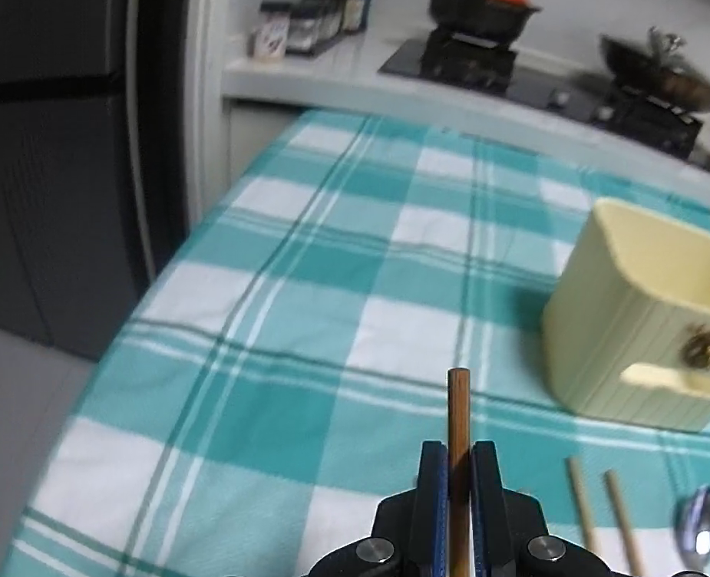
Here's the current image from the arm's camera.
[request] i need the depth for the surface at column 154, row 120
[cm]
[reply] 72.3 centimetres
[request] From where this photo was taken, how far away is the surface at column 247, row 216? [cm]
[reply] 47.9 centimetres
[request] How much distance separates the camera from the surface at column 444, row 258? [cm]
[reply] 45.6 centimetres
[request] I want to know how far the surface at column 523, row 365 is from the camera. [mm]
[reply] 355 millimetres
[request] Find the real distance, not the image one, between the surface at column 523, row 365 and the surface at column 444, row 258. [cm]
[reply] 14.3 centimetres
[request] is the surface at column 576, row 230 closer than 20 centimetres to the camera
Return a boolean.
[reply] False
